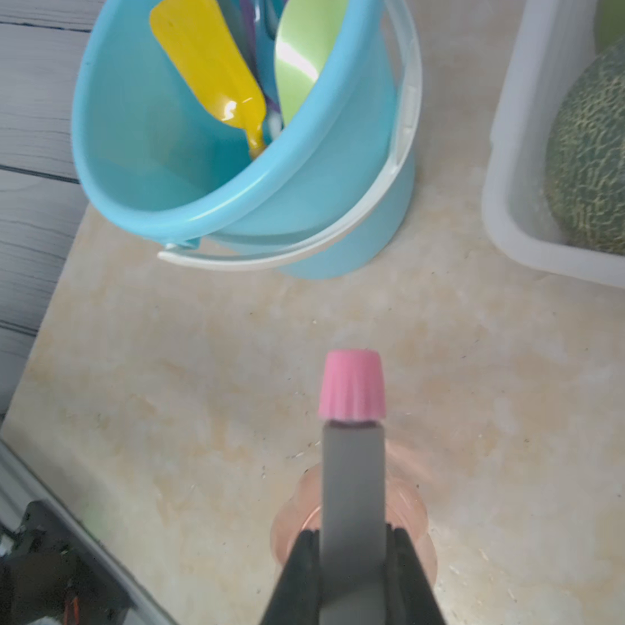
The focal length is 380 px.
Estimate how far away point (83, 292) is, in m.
0.516
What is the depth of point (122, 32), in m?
0.257
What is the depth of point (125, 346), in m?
0.464
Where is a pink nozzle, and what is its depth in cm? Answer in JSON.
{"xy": [354, 365], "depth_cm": 8.1}
